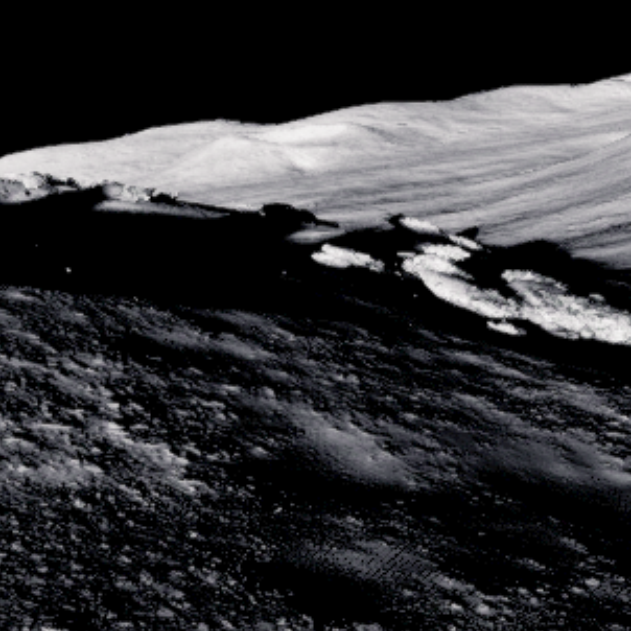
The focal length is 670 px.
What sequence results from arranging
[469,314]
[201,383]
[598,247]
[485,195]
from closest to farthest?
1. [201,383]
2. [469,314]
3. [598,247]
4. [485,195]

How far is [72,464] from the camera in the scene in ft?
13.3

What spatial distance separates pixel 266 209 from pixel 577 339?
2355 cm

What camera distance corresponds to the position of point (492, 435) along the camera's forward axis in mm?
5169

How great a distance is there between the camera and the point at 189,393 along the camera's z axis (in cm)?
515

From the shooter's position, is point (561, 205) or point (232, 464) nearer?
point (232, 464)

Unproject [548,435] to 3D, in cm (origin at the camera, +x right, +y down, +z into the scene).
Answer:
(197, 100, 533)

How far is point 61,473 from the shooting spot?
397cm

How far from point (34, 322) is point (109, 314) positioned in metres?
0.68

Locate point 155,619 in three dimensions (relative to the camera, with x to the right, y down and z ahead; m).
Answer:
(-0.65, 1.26, 2.75)

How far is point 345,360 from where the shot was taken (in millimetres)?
6423

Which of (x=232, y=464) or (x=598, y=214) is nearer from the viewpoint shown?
(x=232, y=464)

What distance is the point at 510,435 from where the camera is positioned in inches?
206

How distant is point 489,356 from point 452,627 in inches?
187

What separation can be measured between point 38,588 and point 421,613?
5.37 feet

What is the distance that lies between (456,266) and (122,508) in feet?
25.9

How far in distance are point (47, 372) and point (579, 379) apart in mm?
4890

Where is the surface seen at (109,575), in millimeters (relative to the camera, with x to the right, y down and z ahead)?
(-904, 1173, 3053)

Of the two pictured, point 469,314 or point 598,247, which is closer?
point 469,314

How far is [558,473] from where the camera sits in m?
4.65

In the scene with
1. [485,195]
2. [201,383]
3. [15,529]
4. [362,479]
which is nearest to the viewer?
[15,529]

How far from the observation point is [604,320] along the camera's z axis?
9.78 meters

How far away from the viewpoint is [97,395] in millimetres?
4936
